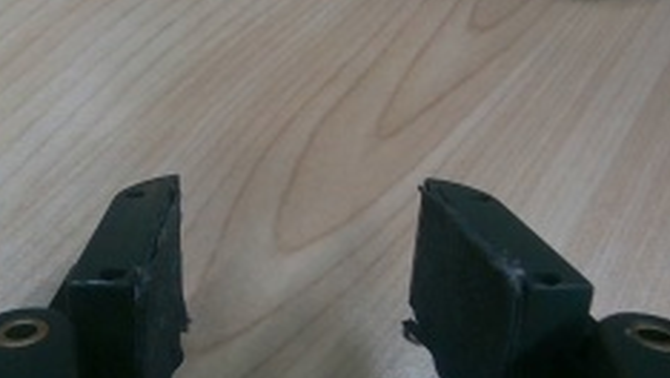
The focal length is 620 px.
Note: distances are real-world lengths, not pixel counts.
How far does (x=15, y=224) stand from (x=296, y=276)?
0.183ft

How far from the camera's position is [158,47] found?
14.6 cm

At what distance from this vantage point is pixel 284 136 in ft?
0.461

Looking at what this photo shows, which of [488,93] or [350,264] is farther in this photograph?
[488,93]

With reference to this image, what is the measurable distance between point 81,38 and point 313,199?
6.7 centimetres

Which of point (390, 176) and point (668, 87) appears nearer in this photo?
point (390, 176)

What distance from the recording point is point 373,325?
122 millimetres

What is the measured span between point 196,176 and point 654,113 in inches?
4.78

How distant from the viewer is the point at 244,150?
13.6 centimetres

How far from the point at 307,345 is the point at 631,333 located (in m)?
0.059

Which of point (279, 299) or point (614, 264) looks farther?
point (614, 264)

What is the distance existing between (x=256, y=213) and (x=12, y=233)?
0.158 feet

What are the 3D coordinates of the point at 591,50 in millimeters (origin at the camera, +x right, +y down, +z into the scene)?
(69, -38, 184)

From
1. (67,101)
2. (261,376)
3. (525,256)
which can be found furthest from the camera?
(67,101)

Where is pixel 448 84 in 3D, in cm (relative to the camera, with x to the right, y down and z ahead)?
(2.7, -2.6, 16.3)

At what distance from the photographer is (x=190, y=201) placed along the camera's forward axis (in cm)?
12.5

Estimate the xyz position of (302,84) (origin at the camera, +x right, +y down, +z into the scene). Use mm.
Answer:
(-8, -25, 150)

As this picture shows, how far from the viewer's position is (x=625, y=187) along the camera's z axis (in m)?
0.158

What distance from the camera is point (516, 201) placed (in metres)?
0.147

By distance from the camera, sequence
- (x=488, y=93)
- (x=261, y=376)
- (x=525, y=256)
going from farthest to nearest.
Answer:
(x=488, y=93)
(x=261, y=376)
(x=525, y=256)

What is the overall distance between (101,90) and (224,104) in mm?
28

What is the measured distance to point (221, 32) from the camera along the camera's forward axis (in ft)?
0.502

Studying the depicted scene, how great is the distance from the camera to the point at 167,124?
134mm
